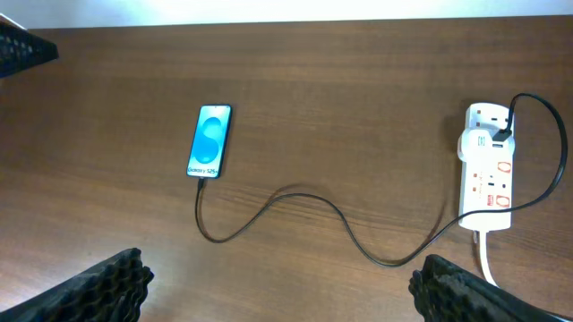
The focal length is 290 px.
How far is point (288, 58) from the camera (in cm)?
62.7
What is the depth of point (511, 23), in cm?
53.2
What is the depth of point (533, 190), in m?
0.448
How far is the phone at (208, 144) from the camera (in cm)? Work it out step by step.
Real span ≈ 15.4 cm
Opposite edges: (202, 176), (216, 106)
Span in pixels = √((216 − 202)² + (176 − 106)²) = 71 px
Depth = focal length × real span ÷ span in pixels = 290 × 15.4 ÷ 71 = 62.9 cm
